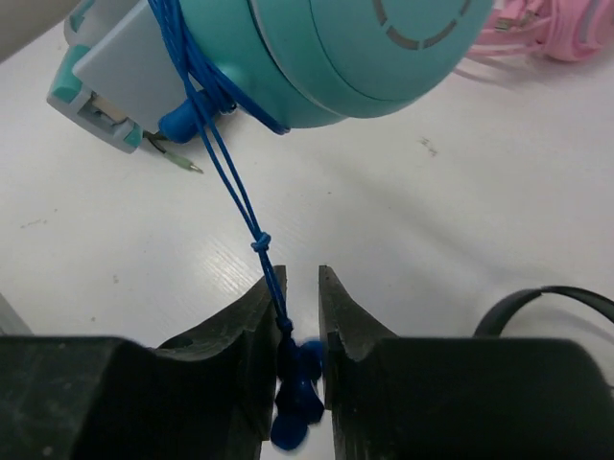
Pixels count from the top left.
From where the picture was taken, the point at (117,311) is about 35 cm away.
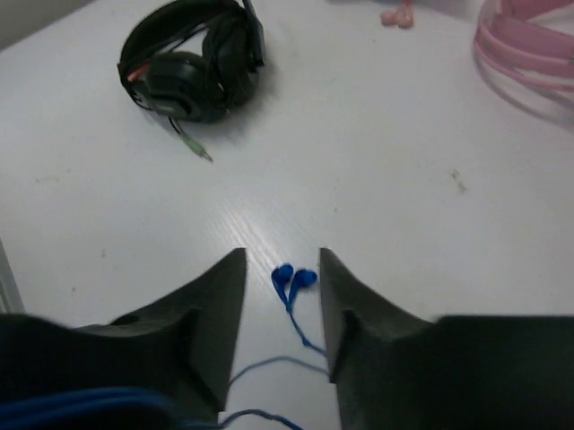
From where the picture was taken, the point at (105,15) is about 50 cm away.
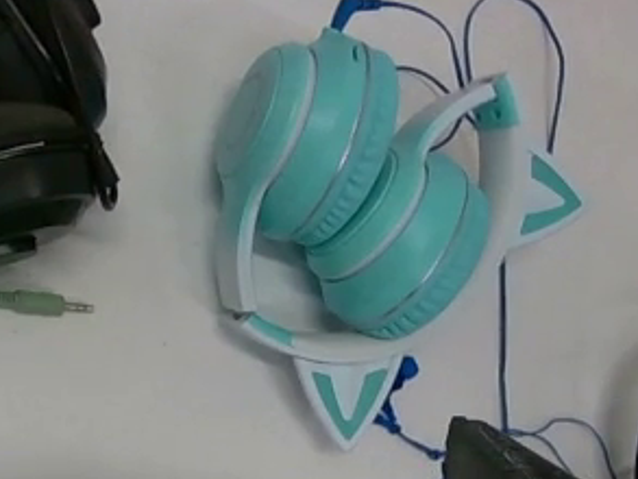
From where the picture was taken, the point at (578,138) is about 54 cm away.
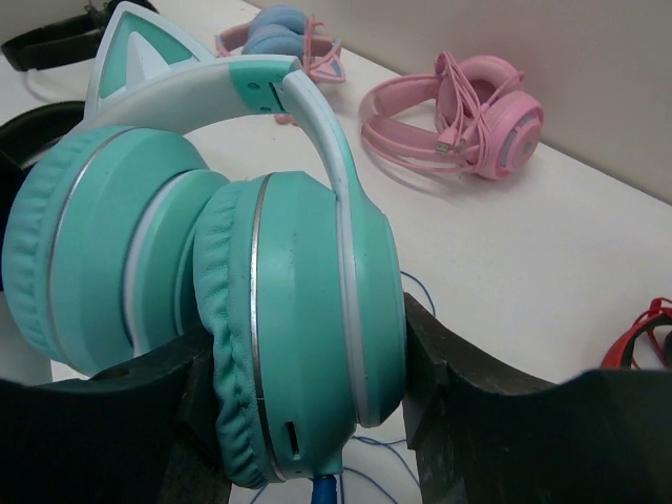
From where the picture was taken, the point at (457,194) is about 50 cm away.
